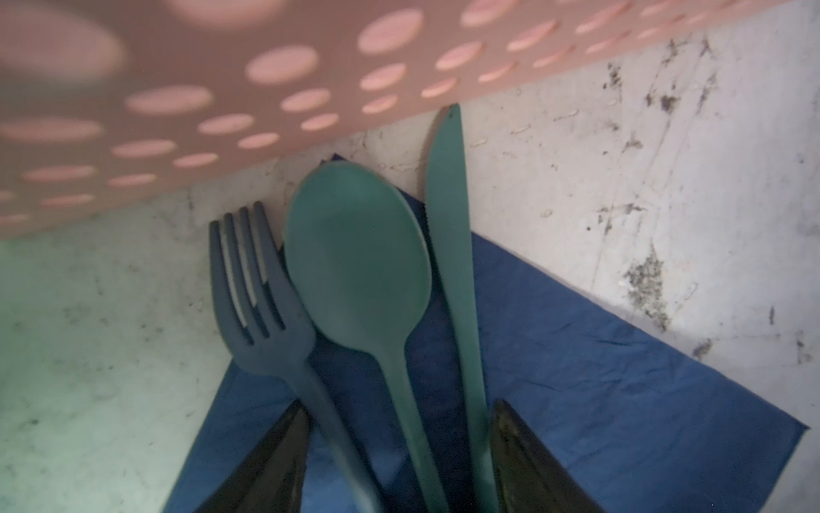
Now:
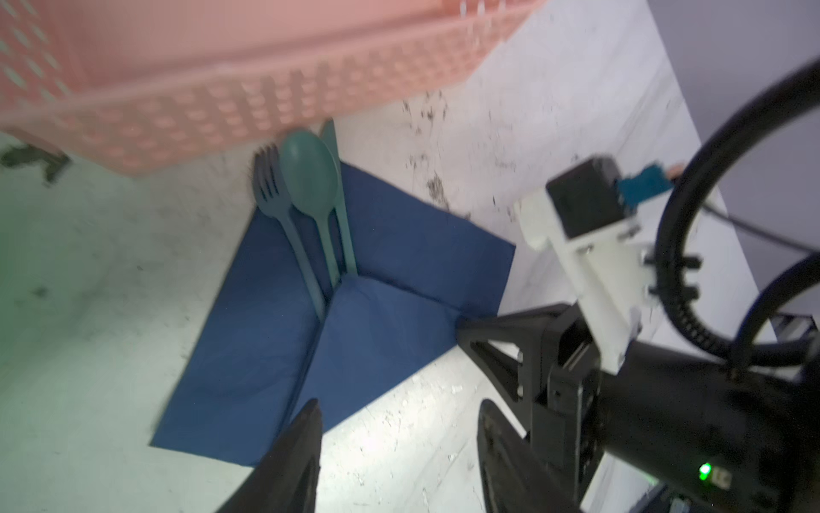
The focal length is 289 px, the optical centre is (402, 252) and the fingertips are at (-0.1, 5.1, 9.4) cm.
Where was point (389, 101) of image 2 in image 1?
[578, 65]
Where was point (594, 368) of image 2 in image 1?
out of view
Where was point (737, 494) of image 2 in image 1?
out of view
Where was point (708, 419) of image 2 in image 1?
out of view
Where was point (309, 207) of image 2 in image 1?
[359, 335]
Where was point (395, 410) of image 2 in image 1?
out of view
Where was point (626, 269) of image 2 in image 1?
out of view
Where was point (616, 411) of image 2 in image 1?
out of view
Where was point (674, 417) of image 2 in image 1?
out of view
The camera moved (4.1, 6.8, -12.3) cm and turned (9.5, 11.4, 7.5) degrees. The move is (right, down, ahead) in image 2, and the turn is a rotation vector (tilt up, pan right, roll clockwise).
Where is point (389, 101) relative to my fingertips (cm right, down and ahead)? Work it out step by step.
In image 1: (578, 65)
Lens distortion: small
With the camera's turn undone = (578, 65) rotated by (-9.5, -11.4, -7.5) degrees = (478, 125)
Disparity in x = 478 - 389 = 89 px
Pixels from centre = 478 - 402 = 76 px
Depth = (focal length * move right - pixels from centre * move ahead) / disparity = (289 * 4.1 - 76 * (-12.3)) / 89 = (1184.9 - (-934.8)) / 89 = 2119.7 / 89 = 23.8 cm
Right of the camera ≈ -1.1 cm
Down from the camera ≈ -11.6 cm
From the fingertips = (right, down, depth) - fingertips = (-1.1, -11.6, 23.8) - (-0.1, 5.1, 9.4) = (-1.0, -16.7, 14.4) cm
Between the fingers? no
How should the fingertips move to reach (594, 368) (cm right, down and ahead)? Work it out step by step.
In image 1: out of view, so can't triangulate
Depth by eye ≈ 13.2 cm
Right of the camera ≈ 8.8 cm
Down from the camera ≈ 5.0 cm
From the fingertips = (right, down, depth) - fingertips = (8.8, 5.0, 13.2) - (-0.1, 5.1, 9.4) = (8.9, -0.1, 3.8) cm
Between the fingers? no
